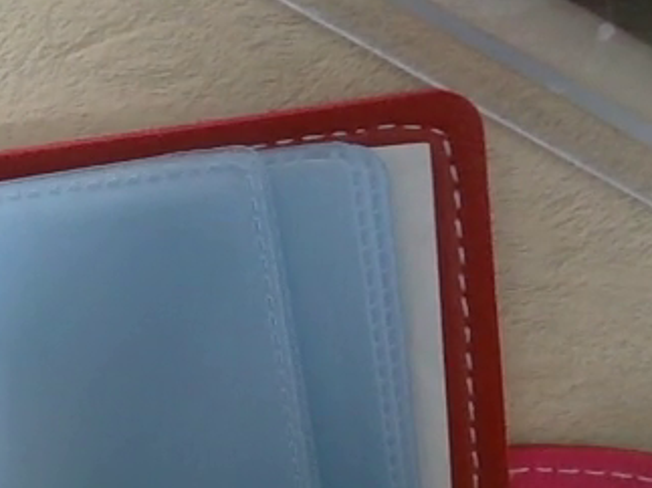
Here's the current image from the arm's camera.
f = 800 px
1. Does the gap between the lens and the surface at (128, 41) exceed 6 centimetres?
yes
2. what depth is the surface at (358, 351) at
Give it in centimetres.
8.8 centimetres
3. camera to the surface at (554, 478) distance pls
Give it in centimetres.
9.5 centimetres
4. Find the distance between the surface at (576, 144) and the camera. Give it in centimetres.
9.0 centimetres
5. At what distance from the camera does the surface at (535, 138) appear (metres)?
0.089 metres
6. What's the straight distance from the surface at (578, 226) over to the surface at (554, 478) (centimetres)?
3.0 centimetres
